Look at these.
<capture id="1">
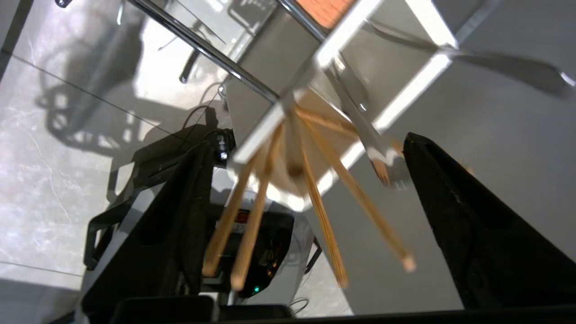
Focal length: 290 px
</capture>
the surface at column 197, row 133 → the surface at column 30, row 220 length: 54.7 centimeters
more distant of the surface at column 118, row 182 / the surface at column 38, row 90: the surface at column 118, row 182
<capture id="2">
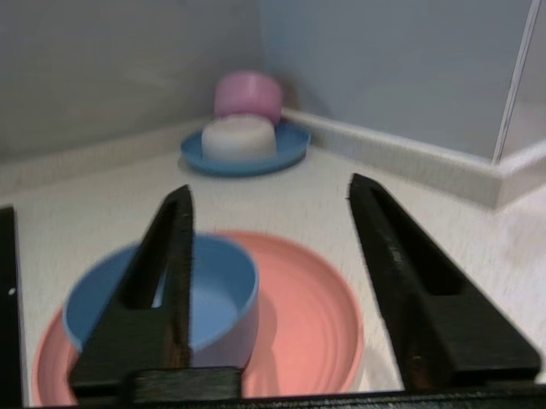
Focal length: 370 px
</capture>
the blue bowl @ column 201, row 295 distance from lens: 26.6 centimeters
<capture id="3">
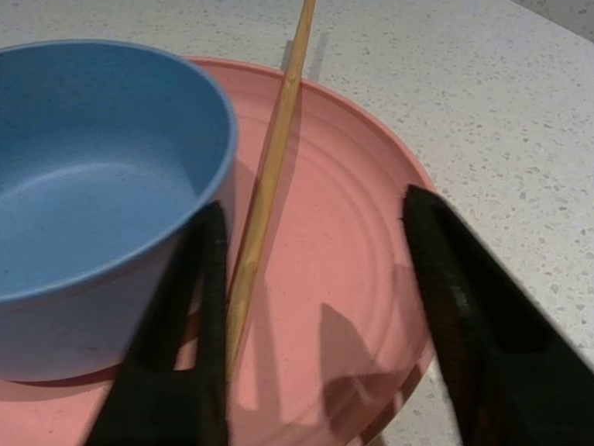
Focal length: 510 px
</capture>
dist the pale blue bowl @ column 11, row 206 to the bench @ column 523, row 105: 25.1 centimeters
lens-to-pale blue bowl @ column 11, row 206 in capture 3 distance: 18.1 centimeters
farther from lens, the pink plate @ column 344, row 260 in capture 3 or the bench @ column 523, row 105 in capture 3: the bench
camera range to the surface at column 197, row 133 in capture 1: 82.6 centimeters
